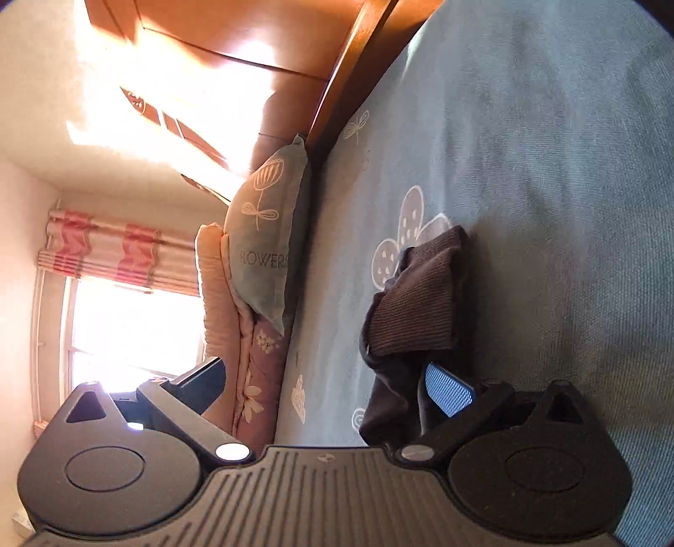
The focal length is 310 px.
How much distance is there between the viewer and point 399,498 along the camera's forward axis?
4.3 cm

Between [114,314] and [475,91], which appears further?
[114,314]

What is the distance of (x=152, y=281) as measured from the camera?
6.971 ft

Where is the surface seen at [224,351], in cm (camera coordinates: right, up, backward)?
(-27.5, -16.6, -80.4)

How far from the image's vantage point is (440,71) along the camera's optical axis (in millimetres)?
199

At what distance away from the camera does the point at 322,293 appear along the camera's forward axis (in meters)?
0.489

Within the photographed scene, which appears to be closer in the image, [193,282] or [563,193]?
[563,193]

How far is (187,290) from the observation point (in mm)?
2179

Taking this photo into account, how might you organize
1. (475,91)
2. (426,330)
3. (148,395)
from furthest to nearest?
1. (475,91)
2. (426,330)
3. (148,395)

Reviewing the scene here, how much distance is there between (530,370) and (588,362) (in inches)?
1.11

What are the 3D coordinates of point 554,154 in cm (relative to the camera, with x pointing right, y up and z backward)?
(9.5, 5.7, -9.7)

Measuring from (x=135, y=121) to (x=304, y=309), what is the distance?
0.946 m

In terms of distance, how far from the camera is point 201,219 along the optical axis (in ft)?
7.507

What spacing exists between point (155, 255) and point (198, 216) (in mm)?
461

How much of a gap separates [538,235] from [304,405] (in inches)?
17.23

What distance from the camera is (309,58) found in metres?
0.380

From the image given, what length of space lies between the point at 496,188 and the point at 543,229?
0.041 m

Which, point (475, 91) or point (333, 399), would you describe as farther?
point (333, 399)

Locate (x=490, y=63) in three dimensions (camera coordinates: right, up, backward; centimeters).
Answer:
(10.0, 13.8, -13.4)

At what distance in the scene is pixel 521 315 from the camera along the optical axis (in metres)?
0.115

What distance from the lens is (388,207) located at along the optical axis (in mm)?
292

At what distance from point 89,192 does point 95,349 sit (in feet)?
4.444

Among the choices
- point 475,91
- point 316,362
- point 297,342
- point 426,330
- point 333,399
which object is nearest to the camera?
point 426,330
